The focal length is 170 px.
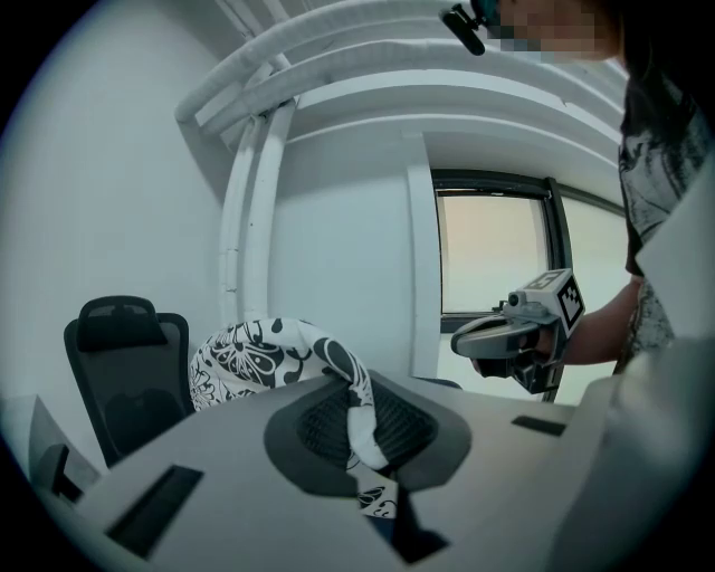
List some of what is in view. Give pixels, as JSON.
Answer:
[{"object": "cushion", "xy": [251, 351]}, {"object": "fabric", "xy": [361, 419]}]

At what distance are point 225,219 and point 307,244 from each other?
37.3 centimetres

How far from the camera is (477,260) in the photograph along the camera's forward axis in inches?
33.86

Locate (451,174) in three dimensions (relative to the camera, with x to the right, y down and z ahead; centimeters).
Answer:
(55.3, -66.0, 81.3)

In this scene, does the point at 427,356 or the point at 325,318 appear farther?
the point at 325,318

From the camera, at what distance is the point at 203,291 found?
0.736 m

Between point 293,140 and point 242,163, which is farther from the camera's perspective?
point 293,140

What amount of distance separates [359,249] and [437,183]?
0.651m

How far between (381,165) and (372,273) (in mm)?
482

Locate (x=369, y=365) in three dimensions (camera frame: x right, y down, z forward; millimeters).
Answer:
(47, 331, 664)

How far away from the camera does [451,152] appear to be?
0.686 m

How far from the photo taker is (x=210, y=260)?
30.27 inches

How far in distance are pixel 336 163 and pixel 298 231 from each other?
37.8 cm

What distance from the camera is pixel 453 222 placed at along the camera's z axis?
2.934 ft

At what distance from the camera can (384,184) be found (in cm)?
64.5

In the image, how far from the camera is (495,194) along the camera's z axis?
2.480 feet

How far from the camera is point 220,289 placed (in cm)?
55.6

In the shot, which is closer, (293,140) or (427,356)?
(427,356)
